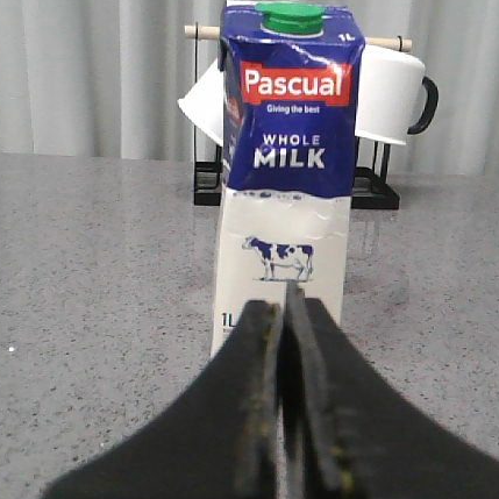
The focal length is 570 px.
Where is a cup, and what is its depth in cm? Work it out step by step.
Position in the image: (392, 76)
Edges: (392, 143), (402, 53)
Size in pixels = sqrt((402 - 392)**2 + (143 - 53)**2) = 91 px
Actual size ~ 8.8 cm
Depth = focal length * actual size / size in pixels = 570 * 8.8 / 91 = 55.1 cm
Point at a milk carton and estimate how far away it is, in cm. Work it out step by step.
Position in the image: (289, 58)
Edges: (285, 286), (292, 3)
Size in pixels = sqrt((292 - 285)**2 + (286 - 3)**2) = 283 px
Actual size ~ 15.0 cm
Depth = focal length * actual size / size in pixels = 570 * 15.0 / 283 = 30.2 cm
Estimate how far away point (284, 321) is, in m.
0.107
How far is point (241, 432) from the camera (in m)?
0.067
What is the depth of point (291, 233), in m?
0.308
